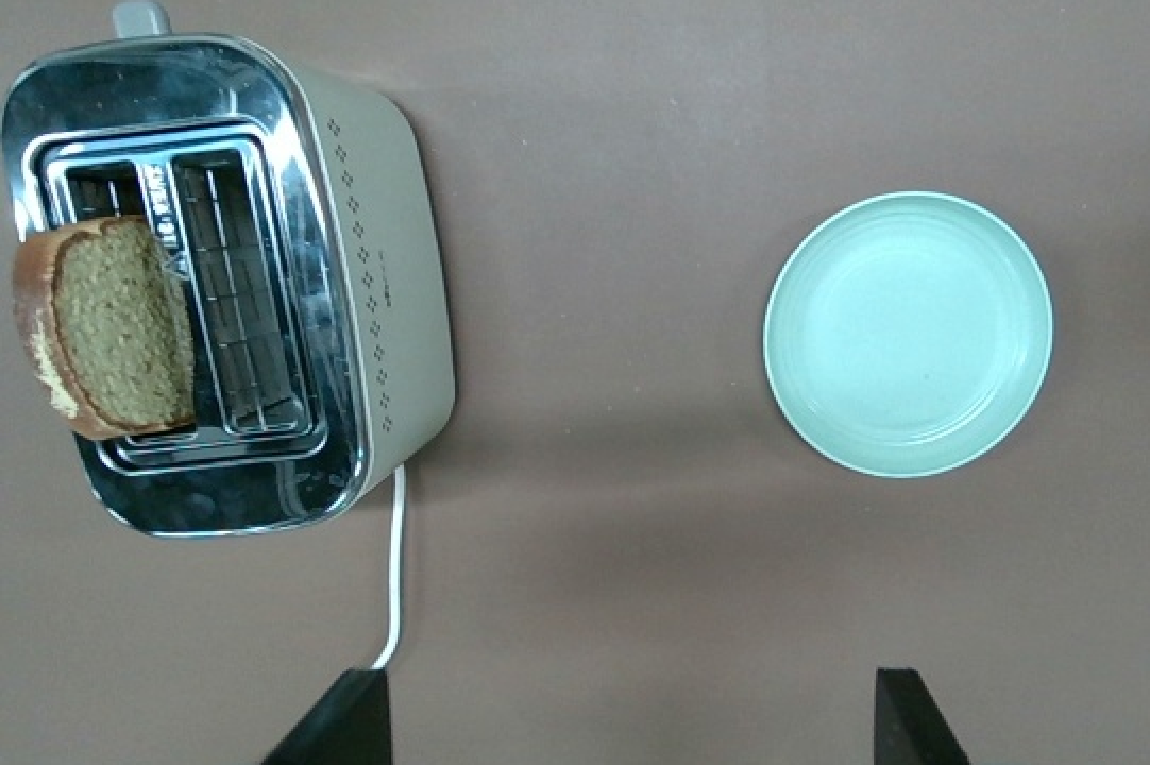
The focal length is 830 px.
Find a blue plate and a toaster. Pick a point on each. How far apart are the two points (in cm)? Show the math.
Blue plate: at (908, 317), depth ≈ 58.1 cm
Toaster: at (271, 173), depth ≈ 39.4 cm
Offset across the image ≈ 36.1 cm
Depth offset = 58.1 - 39.4 = 18.7 cm
Straight-line distance = √(offset across the image² + depth offset²) = √(36.1² + 18.7²) = 40.7 cm
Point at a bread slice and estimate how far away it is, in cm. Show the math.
Location: (100, 311)
Edge pixels: (88, 222), (118, 434)
Size in pixels = √((118 - 88)² + (434 - 222)²) = 214 px
Real size ≈ 10.1 cm
Distance from the camera = focal length · real size / size in pixels = 830 · 10.1 / 214 = 39.2 cm
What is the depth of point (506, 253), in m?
0.581
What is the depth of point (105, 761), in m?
0.657
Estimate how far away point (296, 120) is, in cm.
39.3
